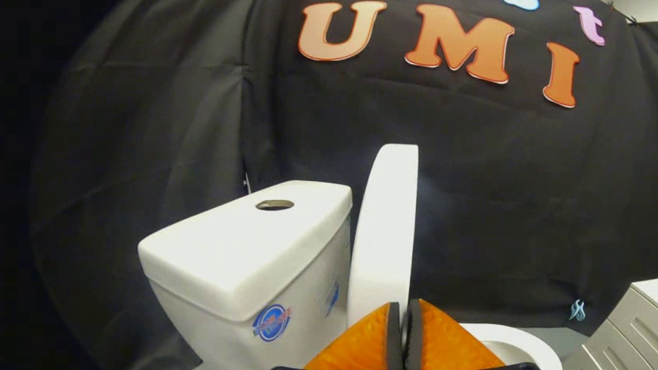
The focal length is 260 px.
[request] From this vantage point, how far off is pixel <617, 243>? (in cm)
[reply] The depth is 62.7 centimeters.
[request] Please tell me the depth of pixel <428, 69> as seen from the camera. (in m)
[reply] 0.867 meters or so.
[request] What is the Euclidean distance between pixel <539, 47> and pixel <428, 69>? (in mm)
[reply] About 554 millimeters apart.
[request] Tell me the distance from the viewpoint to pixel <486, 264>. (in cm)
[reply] Somewhere near 95.4 centimeters.
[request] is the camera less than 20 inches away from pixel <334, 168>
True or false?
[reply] False
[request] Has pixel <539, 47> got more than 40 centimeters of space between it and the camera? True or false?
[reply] True
